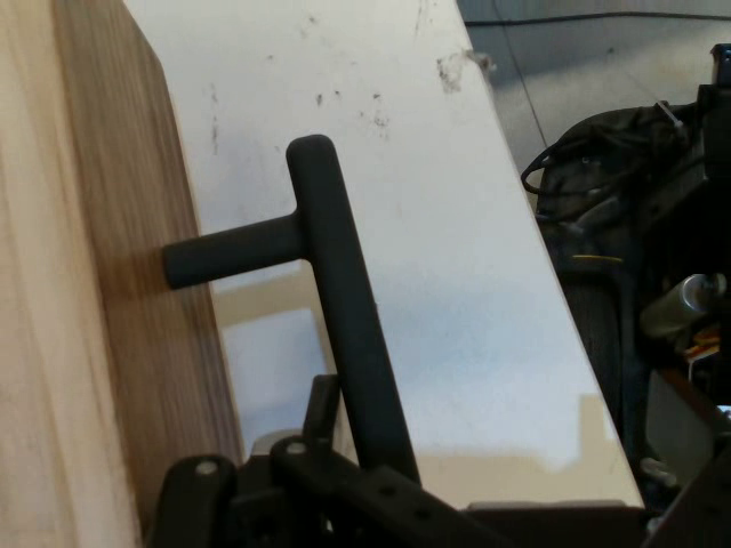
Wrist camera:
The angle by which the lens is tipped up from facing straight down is 13 degrees.
